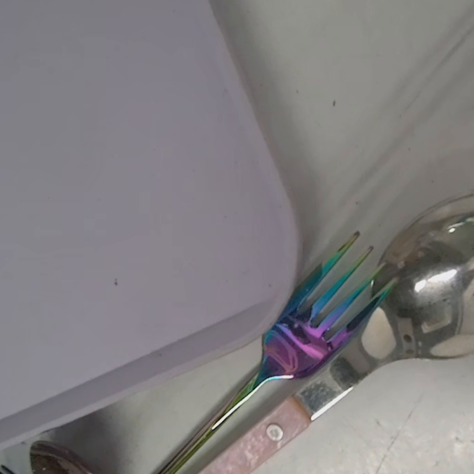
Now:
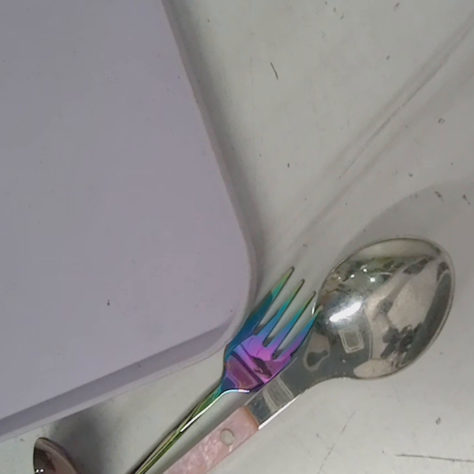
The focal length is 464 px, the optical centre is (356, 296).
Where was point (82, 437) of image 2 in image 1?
[93, 437]
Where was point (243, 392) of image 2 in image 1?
[287, 379]
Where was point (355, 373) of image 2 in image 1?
[432, 353]
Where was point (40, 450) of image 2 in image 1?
[43, 455]
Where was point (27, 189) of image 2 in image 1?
[1, 147]
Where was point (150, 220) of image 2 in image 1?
[161, 180]
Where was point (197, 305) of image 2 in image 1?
[226, 280]
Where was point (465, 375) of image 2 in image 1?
out of view
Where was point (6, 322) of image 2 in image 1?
out of view
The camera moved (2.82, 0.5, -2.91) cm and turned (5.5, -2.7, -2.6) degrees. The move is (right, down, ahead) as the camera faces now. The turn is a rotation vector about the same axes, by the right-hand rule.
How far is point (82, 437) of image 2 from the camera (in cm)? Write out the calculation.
Match in image 1: (93, 437)
Lens distortion: small, but non-square pixels can throw off triangulation
Depth ≈ 21.3 cm
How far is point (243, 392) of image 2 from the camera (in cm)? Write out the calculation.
Match in image 1: (287, 379)
Lens distortion: small, but non-square pixels can throw off triangulation
Depth ≈ 18.7 cm
